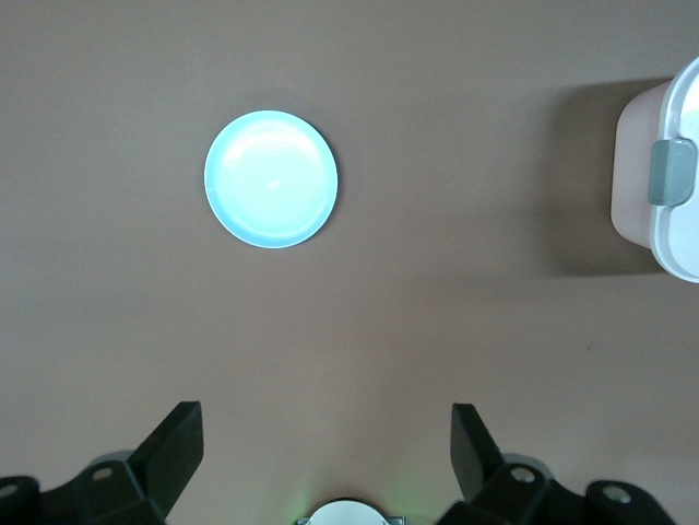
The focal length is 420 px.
1. How much should the claw move across and up or down to aim at the green component?
1: left: 12.8 in, then down: 5.5 in
2: right: 12.8 in, then up: 5.5 in
3: left: 12.8 in, then up: 5.5 in
4: right: 12.8 in, then down: 5.5 in
2
2. Moving forward 7.3 in along where it's aimed, does the hand stay short of the green component?
1: Yes
2: No
1
